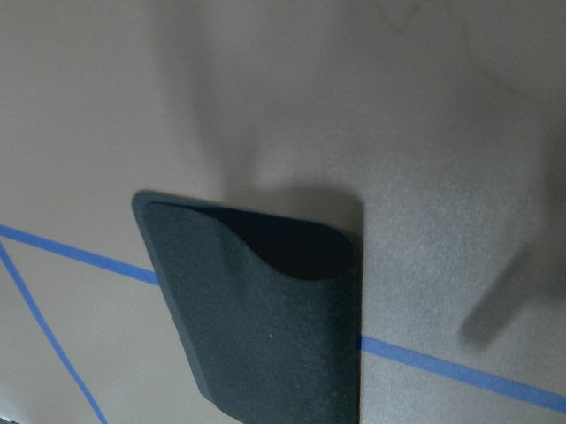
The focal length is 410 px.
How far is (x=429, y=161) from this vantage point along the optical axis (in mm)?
112

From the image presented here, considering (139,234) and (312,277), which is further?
(139,234)

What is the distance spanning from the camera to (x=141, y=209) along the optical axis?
6.69 inches

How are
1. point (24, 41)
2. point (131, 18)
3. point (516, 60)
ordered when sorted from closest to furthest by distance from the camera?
point (516, 60) → point (131, 18) → point (24, 41)

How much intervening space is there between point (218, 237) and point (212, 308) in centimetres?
5.0

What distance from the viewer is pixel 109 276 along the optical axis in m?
0.216

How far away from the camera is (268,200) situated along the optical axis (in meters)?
0.142

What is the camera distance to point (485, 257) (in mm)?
123

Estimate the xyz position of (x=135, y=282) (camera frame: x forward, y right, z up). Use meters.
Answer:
(0.210, -0.076, -0.037)

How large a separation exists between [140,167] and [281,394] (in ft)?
0.396

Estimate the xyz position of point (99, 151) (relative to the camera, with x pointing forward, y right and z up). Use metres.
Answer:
(0.160, -0.072, 0.023)

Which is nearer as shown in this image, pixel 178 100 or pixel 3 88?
pixel 178 100

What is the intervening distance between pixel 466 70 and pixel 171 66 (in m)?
0.083

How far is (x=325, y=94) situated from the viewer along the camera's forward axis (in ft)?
0.367

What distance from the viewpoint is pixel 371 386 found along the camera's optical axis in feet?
0.604

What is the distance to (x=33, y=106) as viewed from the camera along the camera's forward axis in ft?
0.521

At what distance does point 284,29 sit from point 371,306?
10.2 centimetres

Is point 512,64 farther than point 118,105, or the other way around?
point 118,105

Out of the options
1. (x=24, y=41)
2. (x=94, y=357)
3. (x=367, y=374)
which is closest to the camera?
(x=24, y=41)

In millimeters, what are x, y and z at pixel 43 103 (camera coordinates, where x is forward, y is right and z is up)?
(156, -92, 41)

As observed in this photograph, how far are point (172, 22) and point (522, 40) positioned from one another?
0.089 meters

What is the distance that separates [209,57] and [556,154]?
9.5cm

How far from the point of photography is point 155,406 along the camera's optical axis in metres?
0.307
